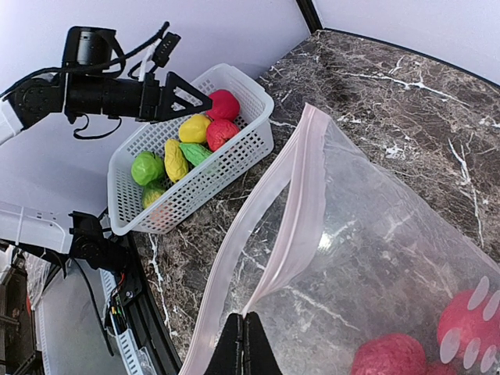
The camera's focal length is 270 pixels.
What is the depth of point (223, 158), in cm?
40.7
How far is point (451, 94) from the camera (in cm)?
34.2
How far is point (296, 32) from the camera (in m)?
0.66
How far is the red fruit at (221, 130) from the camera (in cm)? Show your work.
Actual size ~ 5.3 cm
Opposite edges: (208, 141), (230, 123)
Apparent size = sqrt((230 - 208)**2 + (141 - 123)**2) = 28 px
Depth = focal length * actual size / apparent size = 270 * 5.3 / 28 = 51.1 cm
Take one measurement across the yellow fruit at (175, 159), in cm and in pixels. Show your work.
Actual size ~ 4.1 cm
Opposite edges: (165, 163), (183, 156)
Apparent size = sqrt((183 - 165)**2 + (163 - 156)**2) = 19 px
